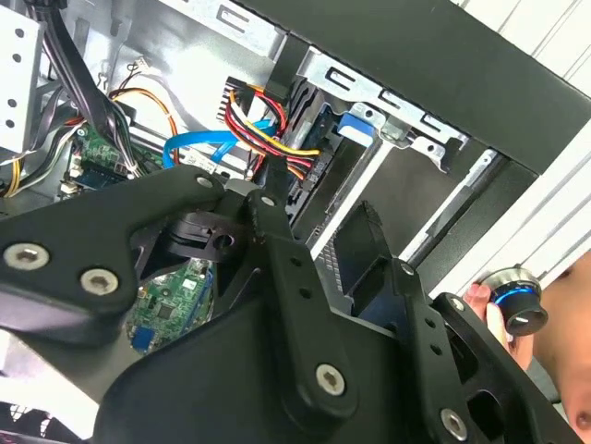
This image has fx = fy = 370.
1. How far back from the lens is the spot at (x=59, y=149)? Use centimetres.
About 31.2 centimetres from the camera.
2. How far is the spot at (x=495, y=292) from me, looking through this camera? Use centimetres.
41.9 centimetres from the camera.
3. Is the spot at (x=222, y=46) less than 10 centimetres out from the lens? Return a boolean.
False
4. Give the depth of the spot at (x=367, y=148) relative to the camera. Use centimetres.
Depth: 18.2 centimetres.
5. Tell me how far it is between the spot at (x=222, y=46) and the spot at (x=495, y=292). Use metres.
That's roughly 0.386 metres.
